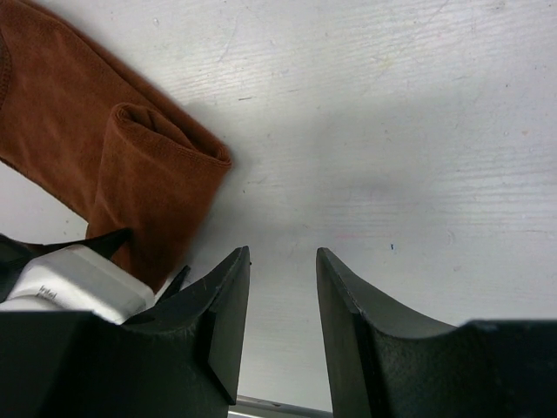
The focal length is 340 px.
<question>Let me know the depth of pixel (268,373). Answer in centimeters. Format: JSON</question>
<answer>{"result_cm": 31.5}</answer>
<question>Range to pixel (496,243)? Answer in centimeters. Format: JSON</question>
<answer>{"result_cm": 21.0}</answer>
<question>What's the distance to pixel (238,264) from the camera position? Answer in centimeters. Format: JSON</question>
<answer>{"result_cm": 11.9}</answer>
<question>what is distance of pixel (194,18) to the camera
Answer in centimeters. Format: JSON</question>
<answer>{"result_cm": 22.6}</answer>
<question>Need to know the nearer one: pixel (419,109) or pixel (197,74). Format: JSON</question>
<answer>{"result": "pixel (419,109)"}</answer>
